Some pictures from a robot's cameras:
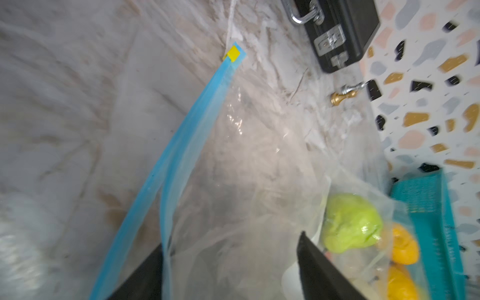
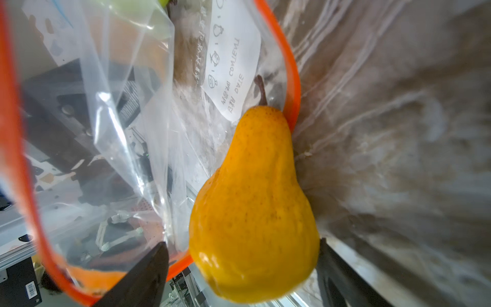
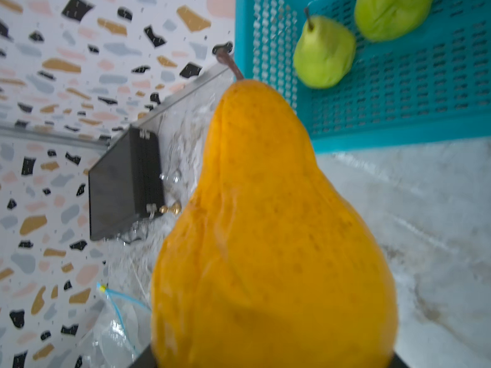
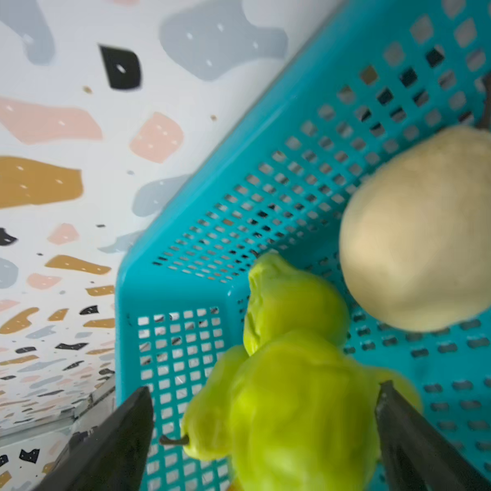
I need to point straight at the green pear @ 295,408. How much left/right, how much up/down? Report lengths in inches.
Right 0 inches / down 1 inch.

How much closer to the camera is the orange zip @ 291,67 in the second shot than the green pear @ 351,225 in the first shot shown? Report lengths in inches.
5 inches.

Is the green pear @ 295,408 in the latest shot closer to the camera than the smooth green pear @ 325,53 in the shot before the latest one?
Yes.

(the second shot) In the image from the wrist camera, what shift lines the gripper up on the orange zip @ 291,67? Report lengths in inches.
Right 1 inch / up 3 inches.

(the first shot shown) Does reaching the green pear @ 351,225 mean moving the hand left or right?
Right.

